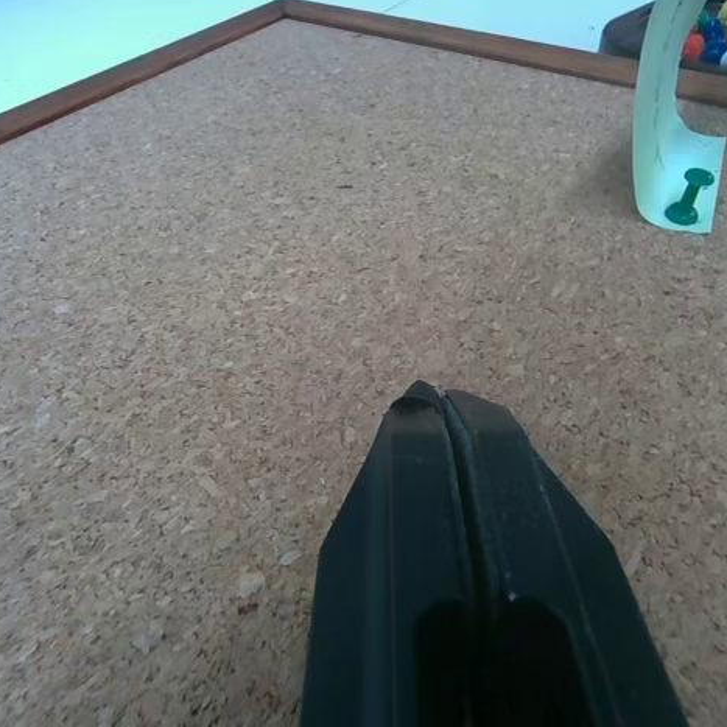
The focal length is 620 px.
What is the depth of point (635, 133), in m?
0.146
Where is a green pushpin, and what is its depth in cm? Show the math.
Location: (690, 195)
Opposite edges: (678, 223), (704, 170)
Size in the image = sqrt((704 - 678)^2 + (223 - 170)^2) = 59 px
Real size: about 1.4 cm
Distance from the camera = focal length * real size / size in the image = 620 * 1.4 / 59 = 14.7 cm
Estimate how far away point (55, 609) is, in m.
0.092
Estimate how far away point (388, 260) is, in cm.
14.7
